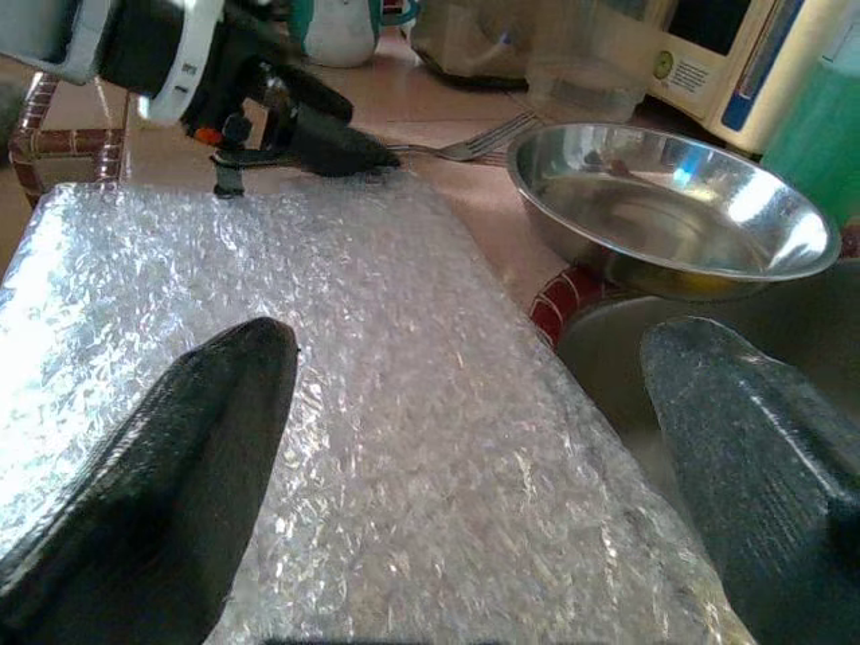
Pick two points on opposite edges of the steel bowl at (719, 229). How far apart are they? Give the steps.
True size: about 14.8 cm
Opposite edges: (509, 173), (834, 260)
Size in the image = sqrt((834 - 509)^2 + (260 - 173)^2) = 336 px
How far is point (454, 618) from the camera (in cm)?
12.0
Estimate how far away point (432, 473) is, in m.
0.147
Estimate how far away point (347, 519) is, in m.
0.135
